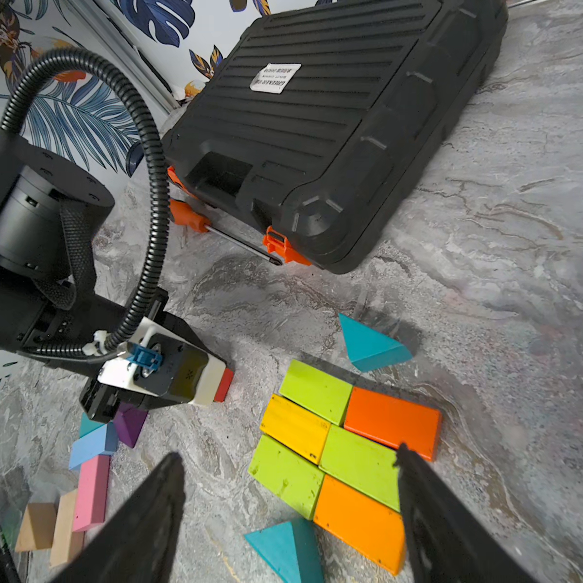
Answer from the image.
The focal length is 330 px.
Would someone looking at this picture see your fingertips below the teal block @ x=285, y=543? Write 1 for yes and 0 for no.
0
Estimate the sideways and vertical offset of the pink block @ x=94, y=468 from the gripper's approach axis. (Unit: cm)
left: 21.2 / down: 23.0
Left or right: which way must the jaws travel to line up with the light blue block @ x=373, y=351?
right
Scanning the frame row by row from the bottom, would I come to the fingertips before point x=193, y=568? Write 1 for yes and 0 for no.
0
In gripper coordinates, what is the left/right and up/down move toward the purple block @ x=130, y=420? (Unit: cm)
left: 17.6 / down: 18.9
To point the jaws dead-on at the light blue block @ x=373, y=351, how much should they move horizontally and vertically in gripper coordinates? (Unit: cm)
right: 5.6 / down: 5.5
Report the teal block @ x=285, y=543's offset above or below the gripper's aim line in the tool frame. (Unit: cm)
down: 14.5
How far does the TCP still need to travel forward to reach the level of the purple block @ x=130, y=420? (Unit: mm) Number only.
188
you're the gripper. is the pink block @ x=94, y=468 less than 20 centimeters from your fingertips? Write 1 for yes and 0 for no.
0
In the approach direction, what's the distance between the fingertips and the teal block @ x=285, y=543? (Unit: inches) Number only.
2.2
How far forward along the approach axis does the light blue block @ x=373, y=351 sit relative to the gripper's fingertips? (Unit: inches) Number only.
4.9
